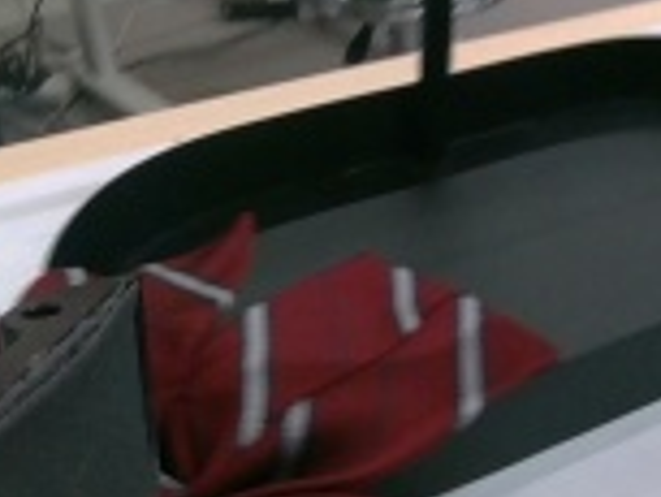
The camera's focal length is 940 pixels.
How far does the camera sit from pixel [494, 421]?
From the viewpoint of this photo, pixel [494, 421] is 8.7 inches away.
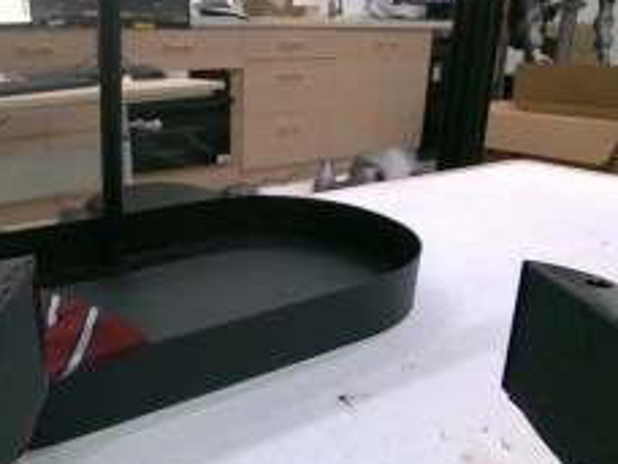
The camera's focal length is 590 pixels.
How far does the camera sit from pixel [589, 36]?
From the viewpoint of this photo, pixel [589, 36] is 138.2 inches away.
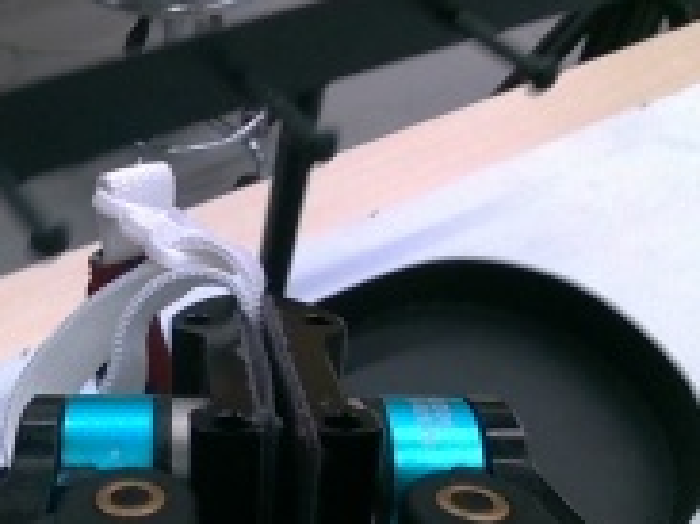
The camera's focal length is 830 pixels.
How far does the camera sit from pixel [656, 13]?
From the viewpoint of this photo, pixel [656, 13] is 60.7 inches away.
